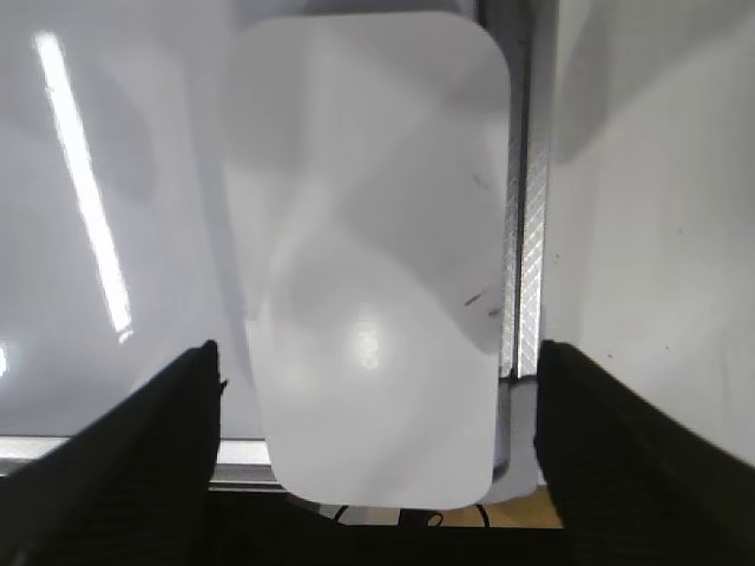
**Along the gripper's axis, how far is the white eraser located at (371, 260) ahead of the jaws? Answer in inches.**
0.7 inches

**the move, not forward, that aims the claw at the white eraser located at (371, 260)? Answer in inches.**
left 0.0 inches, then up 0.8 inches

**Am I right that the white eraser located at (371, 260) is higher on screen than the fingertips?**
yes

